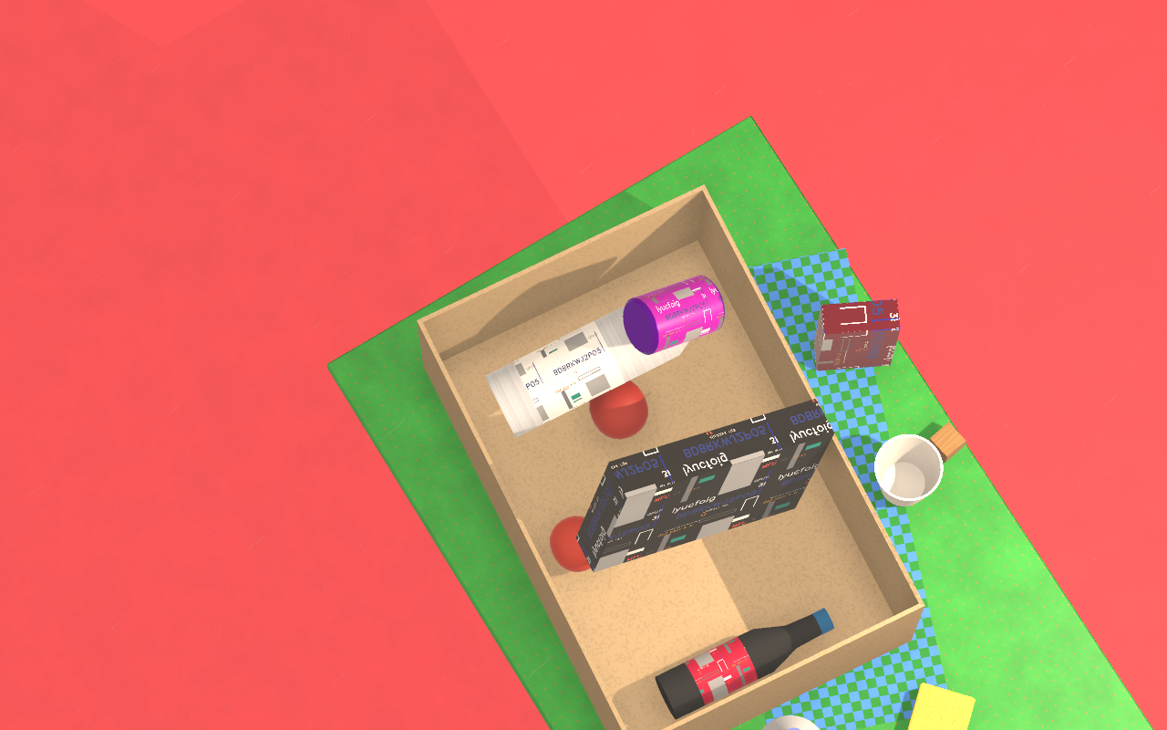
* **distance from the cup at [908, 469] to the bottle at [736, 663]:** 35 cm
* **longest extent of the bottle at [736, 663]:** 24 cm
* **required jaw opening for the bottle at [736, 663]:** 6 cm
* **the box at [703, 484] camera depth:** 500 cm
